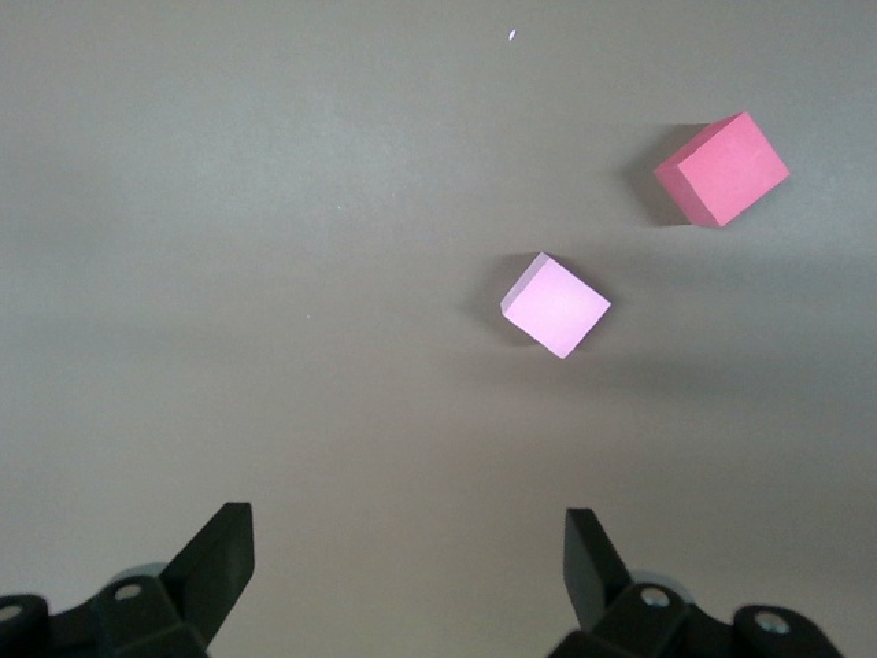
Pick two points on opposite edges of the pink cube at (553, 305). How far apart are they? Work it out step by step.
Real size ≈ 6.0 cm
Edge pixels: (531, 336), (576, 276)
Apparent size = √((576 − 531)² + (336 − 276)²) = 75 px
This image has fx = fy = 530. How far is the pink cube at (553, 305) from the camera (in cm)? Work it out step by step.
Distance = focal length × real size ÷ apparent size = 530 × 6.0 ÷ 75 = 42.4 cm
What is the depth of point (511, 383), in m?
0.51
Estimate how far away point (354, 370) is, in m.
0.52
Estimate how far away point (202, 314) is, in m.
0.52
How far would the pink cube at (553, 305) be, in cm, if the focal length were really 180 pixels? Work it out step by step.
Distance = focal length × real size ÷ apparent size = 180 × 6.0 ÷ 75 = 14.4 cm
